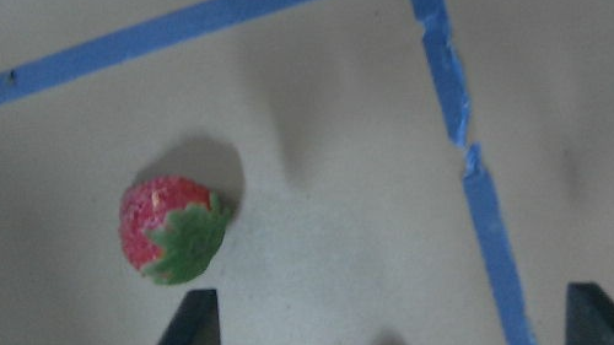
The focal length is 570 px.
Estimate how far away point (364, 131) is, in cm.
18.3
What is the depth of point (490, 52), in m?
0.176
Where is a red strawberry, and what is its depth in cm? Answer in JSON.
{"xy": [173, 220], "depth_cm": 16.5}
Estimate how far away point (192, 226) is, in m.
0.168
